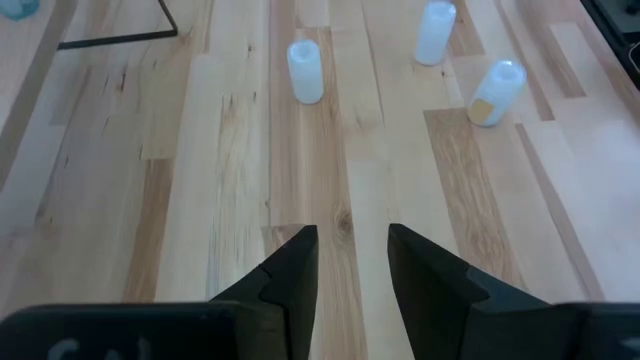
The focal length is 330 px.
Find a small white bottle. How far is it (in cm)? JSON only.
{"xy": [503, 83], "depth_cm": 28.5}
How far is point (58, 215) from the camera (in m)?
0.313
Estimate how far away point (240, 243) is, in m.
0.292
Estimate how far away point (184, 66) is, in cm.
39.4
